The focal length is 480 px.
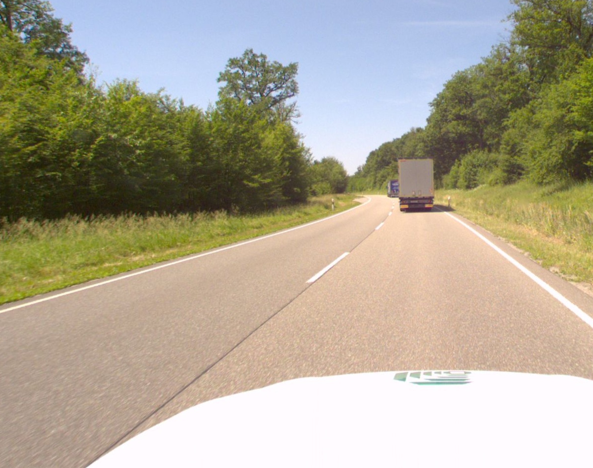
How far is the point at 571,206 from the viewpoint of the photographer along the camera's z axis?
59.4ft

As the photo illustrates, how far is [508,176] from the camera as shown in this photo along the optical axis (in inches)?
1730

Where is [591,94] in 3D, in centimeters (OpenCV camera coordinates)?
(1398, -654, 1973)

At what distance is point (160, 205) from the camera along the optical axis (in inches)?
1068

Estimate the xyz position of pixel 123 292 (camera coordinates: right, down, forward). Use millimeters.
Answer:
(-2586, 886, 8887)

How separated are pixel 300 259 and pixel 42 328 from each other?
5.83 m

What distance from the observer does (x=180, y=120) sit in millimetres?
32206

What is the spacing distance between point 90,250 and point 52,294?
6.97 meters

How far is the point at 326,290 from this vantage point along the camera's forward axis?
7917 mm

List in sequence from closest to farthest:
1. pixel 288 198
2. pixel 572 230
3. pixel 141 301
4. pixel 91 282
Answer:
pixel 141 301 < pixel 91 282 < pixel 572 230 < pixel 288 198

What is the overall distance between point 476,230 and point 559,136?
1089 cm

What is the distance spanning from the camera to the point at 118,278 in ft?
34.6

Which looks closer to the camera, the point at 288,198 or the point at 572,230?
the point at 572,230

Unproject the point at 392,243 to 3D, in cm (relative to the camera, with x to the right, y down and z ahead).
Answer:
(295, 30, 1422)

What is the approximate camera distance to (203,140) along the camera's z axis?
109 ft

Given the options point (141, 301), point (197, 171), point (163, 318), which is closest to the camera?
point (163, 318)

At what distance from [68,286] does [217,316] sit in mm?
4312

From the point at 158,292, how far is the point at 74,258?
6.83m

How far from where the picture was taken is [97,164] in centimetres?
2182

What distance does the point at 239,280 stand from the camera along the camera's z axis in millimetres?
9272

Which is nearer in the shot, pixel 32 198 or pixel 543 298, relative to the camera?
pixel 543 298

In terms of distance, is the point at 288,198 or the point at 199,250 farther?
the point at 288,198

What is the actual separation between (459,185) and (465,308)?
71564 millimetres
